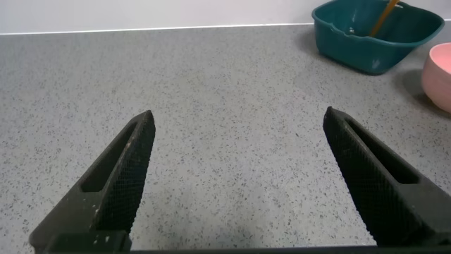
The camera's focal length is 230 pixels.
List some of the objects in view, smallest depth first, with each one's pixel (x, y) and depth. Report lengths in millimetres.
pink bowl: [436, 79]; 343 mm
teal plastic container: [342, 27]; 539 mm

